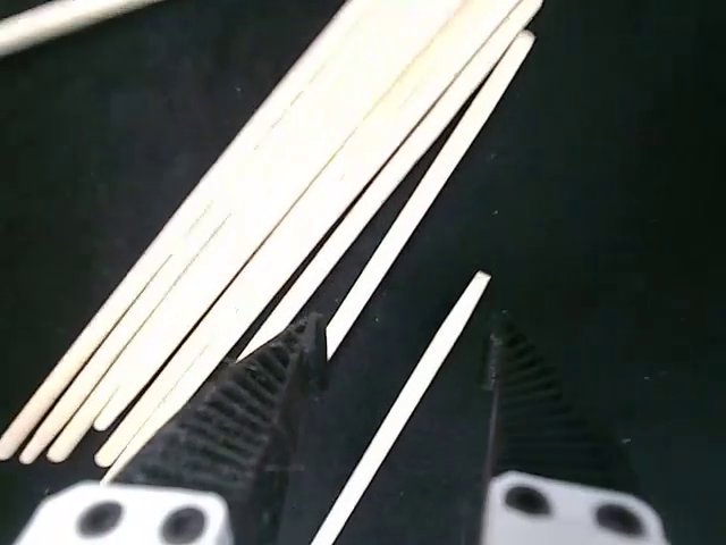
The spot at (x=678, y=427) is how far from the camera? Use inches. 6.2
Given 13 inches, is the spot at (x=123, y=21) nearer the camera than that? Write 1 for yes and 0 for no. 1
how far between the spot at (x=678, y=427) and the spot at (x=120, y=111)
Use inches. 7.4
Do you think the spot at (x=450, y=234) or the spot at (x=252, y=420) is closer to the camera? spot at (x=252, y=420)
